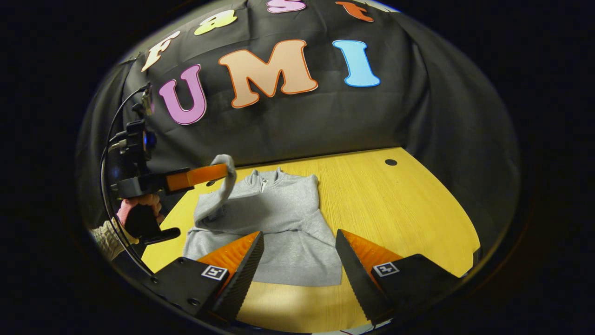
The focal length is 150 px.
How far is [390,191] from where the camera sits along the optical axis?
415mm

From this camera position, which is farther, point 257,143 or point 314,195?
point 257,143

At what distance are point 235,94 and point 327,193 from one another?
1.903 ft

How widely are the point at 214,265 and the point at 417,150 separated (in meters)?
1.001

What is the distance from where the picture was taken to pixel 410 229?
274mm

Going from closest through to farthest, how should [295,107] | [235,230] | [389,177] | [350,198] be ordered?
[235,230], [350,198], [389,177], [295,107]

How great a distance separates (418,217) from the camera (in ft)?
0.970

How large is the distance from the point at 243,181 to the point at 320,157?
1.239 ft

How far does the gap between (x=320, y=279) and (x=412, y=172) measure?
0.548m

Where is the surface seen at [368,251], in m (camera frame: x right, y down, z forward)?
(0.058, 0.073, 0.095)

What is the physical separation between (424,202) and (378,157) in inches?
13.95

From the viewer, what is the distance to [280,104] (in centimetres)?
56.1

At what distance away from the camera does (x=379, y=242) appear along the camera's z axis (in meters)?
0.274

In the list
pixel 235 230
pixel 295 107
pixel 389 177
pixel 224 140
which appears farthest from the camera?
pixel 224 140

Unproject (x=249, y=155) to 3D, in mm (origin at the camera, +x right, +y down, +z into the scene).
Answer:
(-233, -90, 694)

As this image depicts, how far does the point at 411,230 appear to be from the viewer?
27.2 centimetres

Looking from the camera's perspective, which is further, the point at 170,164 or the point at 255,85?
the point at 170,164

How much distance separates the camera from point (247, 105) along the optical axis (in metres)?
0.552

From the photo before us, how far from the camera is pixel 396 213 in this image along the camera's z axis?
335 millimetres

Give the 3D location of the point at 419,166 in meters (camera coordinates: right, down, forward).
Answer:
(0.540, -0.026, 0.500)

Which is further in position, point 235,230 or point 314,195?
point 314,195

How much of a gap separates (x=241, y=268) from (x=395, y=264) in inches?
4.09

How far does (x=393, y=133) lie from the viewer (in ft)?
2.076
